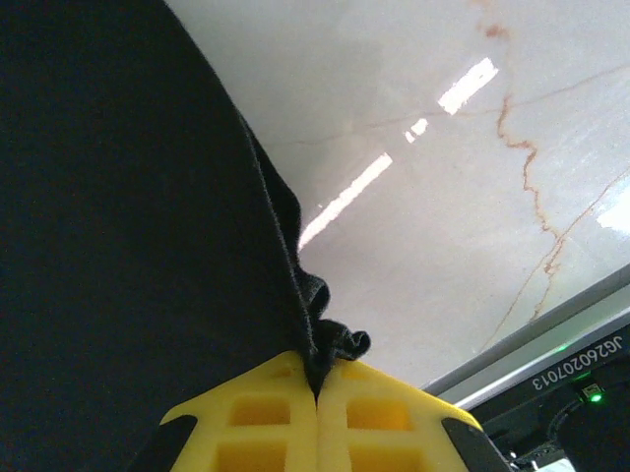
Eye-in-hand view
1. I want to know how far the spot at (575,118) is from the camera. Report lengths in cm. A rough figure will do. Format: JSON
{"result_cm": 12}
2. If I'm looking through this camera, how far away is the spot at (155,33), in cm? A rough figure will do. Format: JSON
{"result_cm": 10}
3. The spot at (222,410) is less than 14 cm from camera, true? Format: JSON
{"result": true}
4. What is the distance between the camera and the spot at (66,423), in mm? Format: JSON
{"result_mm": 166}
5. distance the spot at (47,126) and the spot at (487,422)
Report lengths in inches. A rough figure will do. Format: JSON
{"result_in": 9}
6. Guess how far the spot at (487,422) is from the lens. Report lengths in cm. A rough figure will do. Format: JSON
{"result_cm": 21}
